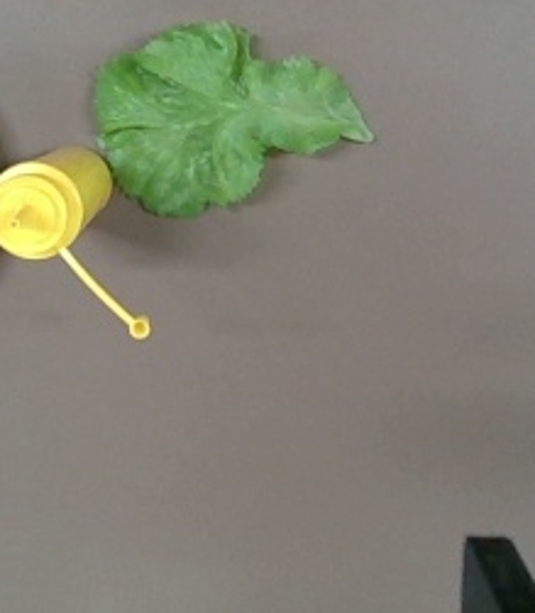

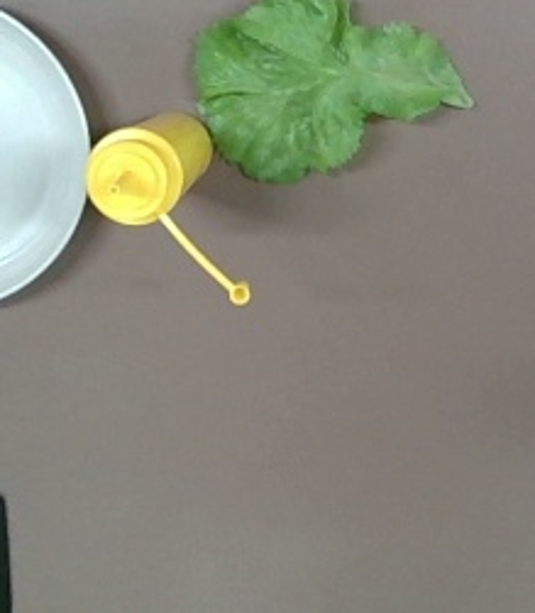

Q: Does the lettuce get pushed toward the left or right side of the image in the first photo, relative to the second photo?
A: left
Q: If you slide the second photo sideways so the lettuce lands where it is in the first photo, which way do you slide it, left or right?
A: left
